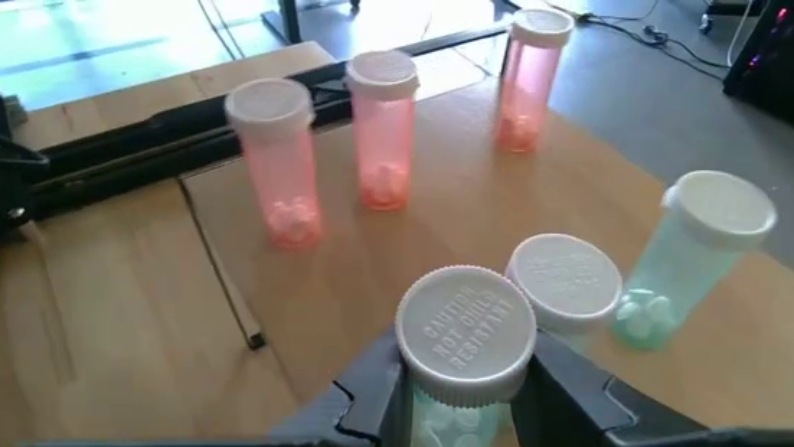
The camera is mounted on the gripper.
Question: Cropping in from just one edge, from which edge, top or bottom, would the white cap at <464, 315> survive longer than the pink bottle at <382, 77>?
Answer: Top

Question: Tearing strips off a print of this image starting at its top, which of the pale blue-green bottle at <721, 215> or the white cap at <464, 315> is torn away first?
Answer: The pale blue-green bottle

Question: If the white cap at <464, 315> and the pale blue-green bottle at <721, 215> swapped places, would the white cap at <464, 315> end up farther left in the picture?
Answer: No

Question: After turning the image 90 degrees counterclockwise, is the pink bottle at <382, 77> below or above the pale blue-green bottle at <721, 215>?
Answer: Below

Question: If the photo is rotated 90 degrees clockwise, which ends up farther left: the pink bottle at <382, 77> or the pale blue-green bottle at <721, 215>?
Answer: The pale blue-green bottle

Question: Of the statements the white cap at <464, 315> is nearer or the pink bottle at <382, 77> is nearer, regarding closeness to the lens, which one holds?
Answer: The white cap is nearer

